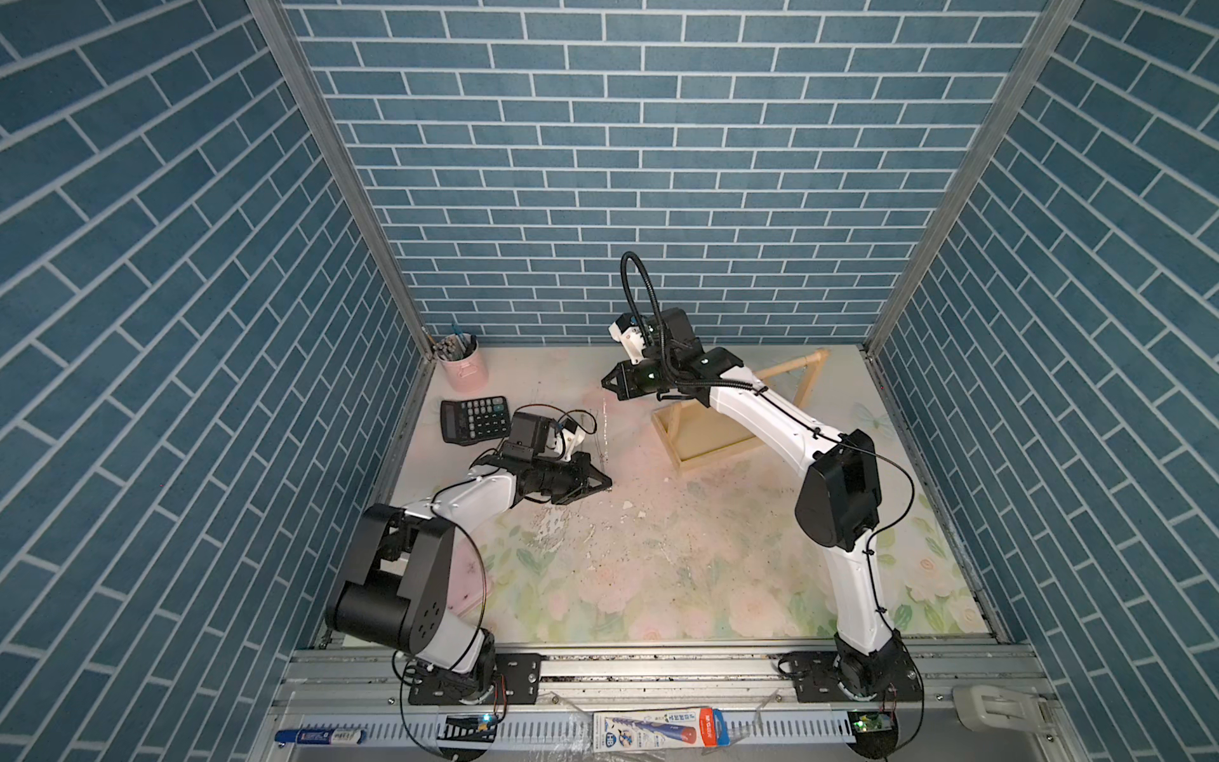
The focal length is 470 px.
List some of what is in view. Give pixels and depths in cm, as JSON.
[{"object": "pens in pink cup", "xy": [459, 345], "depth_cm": 108.8}, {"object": "pink pen holder cup", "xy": [468, 374], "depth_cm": 107.1}, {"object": "black desk calculator", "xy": [465, 421], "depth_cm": 105.1}]
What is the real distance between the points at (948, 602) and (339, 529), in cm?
114.0
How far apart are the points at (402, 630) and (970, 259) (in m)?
1.12
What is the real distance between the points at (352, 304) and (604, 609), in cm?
76.8
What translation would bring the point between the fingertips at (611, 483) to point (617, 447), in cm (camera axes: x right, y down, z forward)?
0.6, -4.7, 16.6
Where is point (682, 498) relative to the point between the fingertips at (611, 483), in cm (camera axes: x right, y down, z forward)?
14.4, 4.9, 8.7
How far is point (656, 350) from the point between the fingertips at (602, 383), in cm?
18.2
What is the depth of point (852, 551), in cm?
58.1
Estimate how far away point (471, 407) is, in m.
1.08
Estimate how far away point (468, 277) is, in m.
1.11
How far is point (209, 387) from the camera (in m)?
0.62
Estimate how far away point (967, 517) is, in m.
0.94
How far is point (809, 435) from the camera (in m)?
0.57
